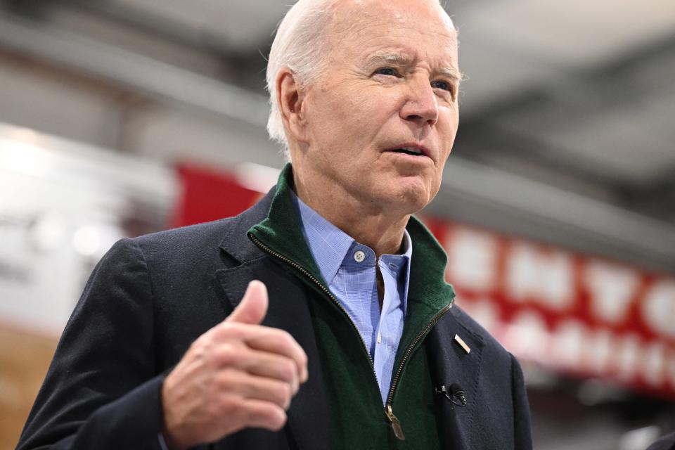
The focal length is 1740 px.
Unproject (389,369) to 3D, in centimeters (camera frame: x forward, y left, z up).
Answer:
(301, -9, -25)

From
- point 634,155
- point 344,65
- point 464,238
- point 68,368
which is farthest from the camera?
point 634,155

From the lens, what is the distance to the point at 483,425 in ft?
10.3

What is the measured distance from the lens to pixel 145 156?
515 inches

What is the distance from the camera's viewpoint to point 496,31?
1223 cm

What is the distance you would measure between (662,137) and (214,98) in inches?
180

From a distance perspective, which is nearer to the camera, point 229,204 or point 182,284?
point 182,284

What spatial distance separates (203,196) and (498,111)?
655 centimetres

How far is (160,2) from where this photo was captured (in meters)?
12.7

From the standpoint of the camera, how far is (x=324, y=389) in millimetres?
2770

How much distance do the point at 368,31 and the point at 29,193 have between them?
544 cm

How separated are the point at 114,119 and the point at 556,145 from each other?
197 inches

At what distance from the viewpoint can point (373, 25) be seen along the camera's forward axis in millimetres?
3301

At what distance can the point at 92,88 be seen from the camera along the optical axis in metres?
12.9

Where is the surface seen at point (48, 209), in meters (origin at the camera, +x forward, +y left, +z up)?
(8.62, 1.43, 0.08)

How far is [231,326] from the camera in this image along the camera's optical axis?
2145 millimetres

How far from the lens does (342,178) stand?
126 inches

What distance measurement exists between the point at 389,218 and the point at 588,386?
11090 millimetres

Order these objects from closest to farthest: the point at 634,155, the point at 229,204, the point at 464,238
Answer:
the point at 229,204, the point at 464,238, the point at 634,155

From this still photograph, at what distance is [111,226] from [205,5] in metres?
3.92

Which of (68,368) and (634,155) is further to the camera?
(634,155)

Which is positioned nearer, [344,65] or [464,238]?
[344,65]

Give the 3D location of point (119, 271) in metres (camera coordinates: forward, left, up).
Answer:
(2.81, 0.35, -0.08)
